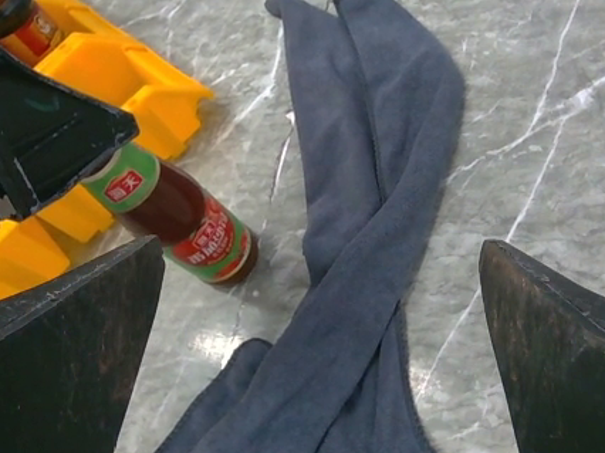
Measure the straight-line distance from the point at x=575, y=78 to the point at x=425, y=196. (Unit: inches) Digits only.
6.0
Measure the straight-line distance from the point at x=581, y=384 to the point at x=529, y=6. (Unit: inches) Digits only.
17.4
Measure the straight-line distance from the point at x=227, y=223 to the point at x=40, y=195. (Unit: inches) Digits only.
6.1
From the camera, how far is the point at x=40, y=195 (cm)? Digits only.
25.1
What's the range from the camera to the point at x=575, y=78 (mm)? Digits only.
403
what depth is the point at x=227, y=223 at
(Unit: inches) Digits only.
15.4
